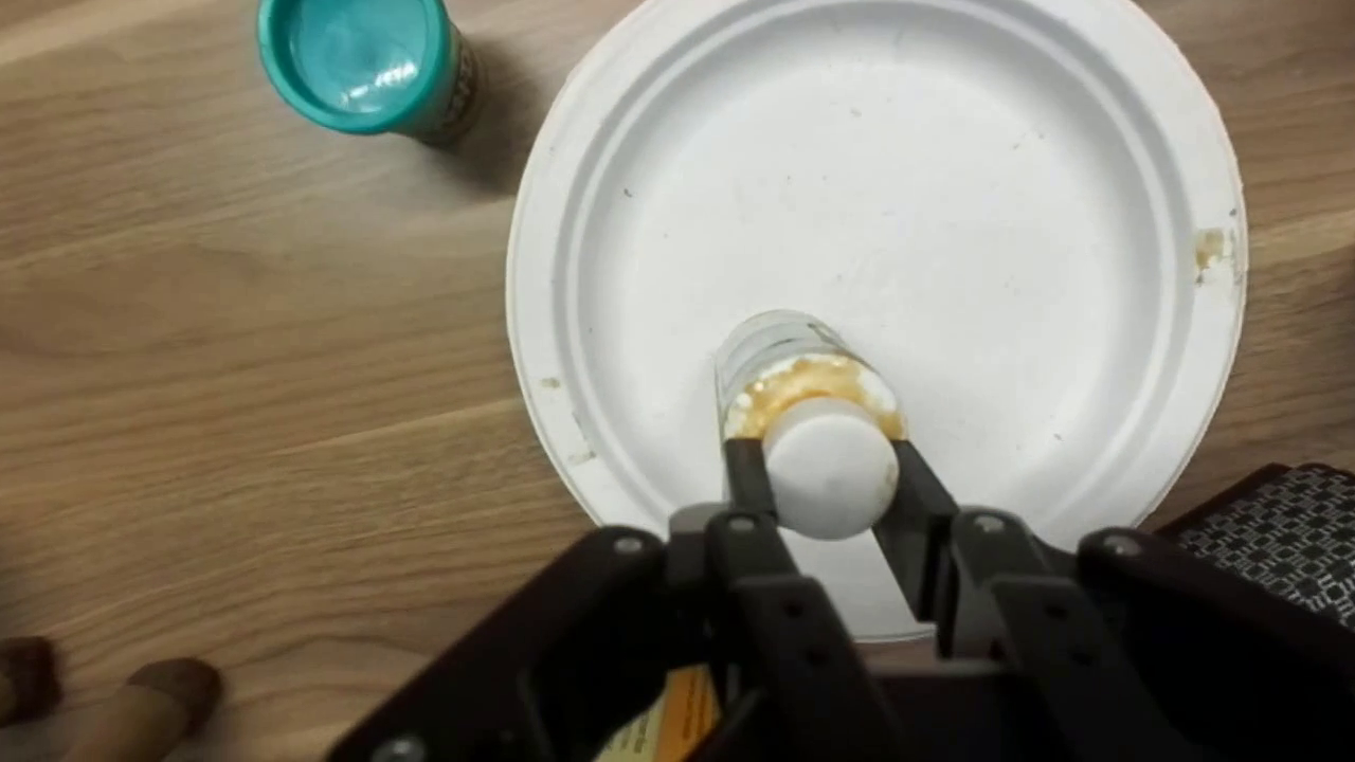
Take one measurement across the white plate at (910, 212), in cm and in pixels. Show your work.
Physical size: about 21.6 cm
Edge pixels: (508, 273), (1245, 273)
Apparent size = 1245 - 508 = 737 px
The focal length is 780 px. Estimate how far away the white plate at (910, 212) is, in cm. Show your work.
Distance = focal length * physical size / apparent size = 780 * 21.6 / 737 = 22.9 cm
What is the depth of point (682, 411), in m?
0.260
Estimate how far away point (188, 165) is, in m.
0.267
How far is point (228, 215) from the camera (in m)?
0.268
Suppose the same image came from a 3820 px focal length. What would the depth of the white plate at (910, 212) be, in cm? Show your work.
Distance = focal length * physical size / apparent size = 3820 * 21.6 / 737 = 112.0 cm
